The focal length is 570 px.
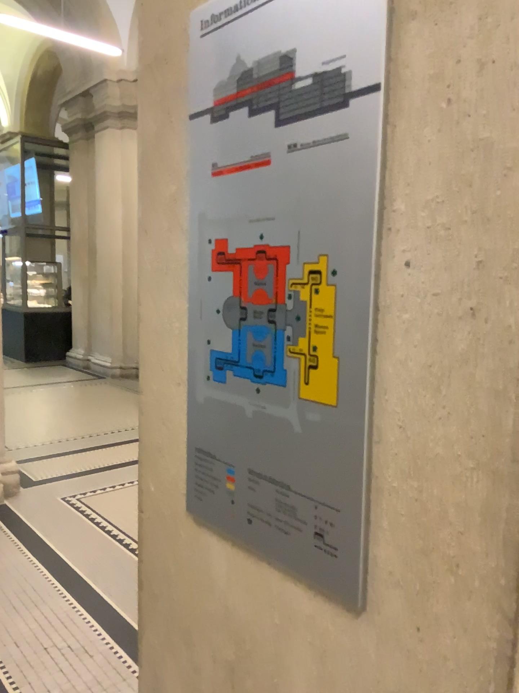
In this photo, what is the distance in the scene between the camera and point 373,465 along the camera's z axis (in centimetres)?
76

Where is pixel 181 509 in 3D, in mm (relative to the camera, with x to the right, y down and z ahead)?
(-152, 334, 1123)

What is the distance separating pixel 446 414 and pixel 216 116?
2.02 feet

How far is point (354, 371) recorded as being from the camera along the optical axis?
0.76 metres

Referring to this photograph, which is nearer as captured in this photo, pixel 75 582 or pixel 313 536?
pixel 313 536

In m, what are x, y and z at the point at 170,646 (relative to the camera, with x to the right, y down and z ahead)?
(-0.18, 0.64, 1.18)

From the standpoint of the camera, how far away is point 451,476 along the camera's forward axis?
67cm

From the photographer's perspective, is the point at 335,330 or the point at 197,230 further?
the point at 197,230

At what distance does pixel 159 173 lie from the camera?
3.68ft

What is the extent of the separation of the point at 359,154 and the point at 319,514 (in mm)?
500

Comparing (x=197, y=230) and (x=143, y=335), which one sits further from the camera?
(x=143, y=335)

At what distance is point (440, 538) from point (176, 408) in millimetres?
583

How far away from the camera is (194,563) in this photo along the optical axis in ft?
3.62

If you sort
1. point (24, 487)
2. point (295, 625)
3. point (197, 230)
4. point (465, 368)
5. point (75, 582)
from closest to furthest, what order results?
point (465, 368), point (295, 625), point (197, 230), point (75, 582), point (24, 487)

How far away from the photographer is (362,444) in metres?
0.76

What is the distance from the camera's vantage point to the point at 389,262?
72cm

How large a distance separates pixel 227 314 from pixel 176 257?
20 centimetres

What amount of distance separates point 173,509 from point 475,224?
0.81m

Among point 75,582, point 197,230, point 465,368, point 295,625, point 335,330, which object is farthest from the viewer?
point 75,582

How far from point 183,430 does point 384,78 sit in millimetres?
693

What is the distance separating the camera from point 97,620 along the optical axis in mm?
2676

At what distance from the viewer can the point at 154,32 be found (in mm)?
1124

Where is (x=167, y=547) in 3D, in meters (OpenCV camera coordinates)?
(-0.19, 0.43, 1.18)
